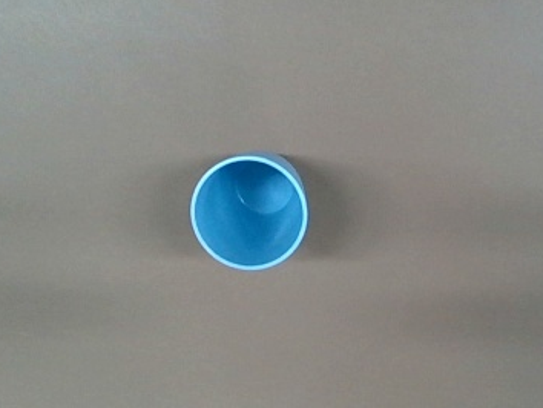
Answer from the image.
the point at (178, 299) distance to camera ... 53.3 cm
the point at (313, 163) depth value ... 49.6 cm
estimated depth of the point at (117, 135) ... 50.6 cm
the point at (399, 132) depth value ... 48.4 cm
the point at (428, 29) distance from lens ... 46.5 cm
the point at (36, 230) distance to camera ... 53.0 cm
